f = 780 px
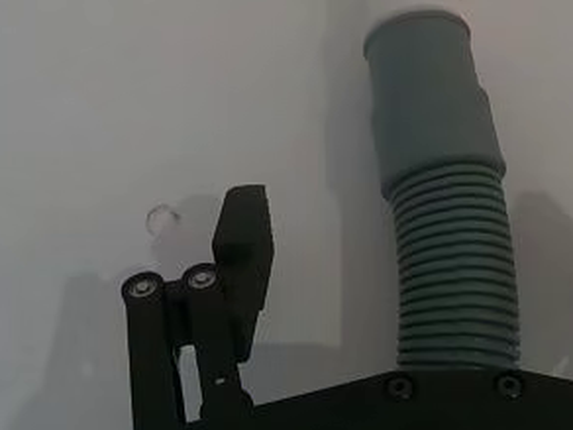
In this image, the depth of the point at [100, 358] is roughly 8 in.
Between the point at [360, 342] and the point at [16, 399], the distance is 3 in.
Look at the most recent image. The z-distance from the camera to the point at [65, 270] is 8 in.
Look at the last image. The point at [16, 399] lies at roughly 8 in from the camera.
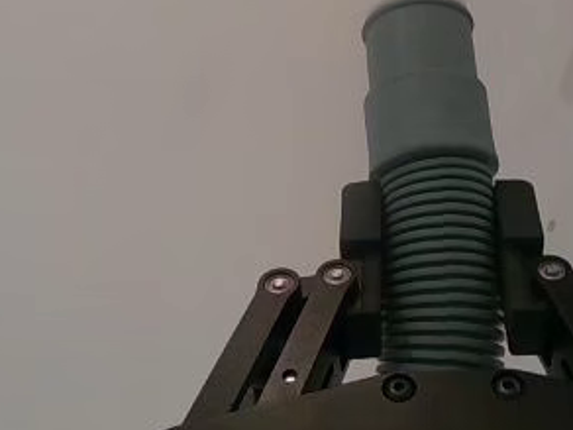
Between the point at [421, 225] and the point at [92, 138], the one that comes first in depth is the point at [421, 225].
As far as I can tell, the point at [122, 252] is 17 in from the camera.
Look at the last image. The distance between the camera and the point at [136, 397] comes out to 16 in.
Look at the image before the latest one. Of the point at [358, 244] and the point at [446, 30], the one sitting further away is the point at [358, 244].
